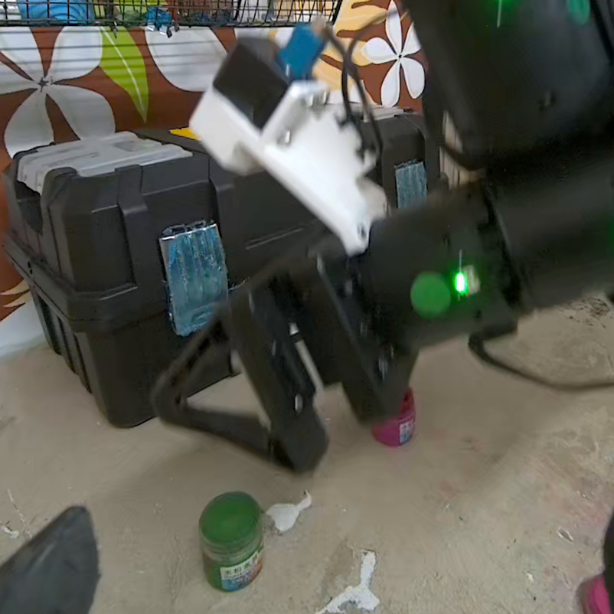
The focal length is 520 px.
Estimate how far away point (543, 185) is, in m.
0.17
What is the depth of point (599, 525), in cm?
31.7
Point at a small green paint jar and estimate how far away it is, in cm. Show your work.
Location: (232, 539)
Edges: (200, 542), (262, 542)
Size in the image = 262 − 200 = 62 px
Real size ≈ 3.3 cm
Distance = focal length × real size ÷ size in the image = 520 × 3.3 ÷ 62 = 27.7 cm
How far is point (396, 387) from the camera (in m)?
0.20
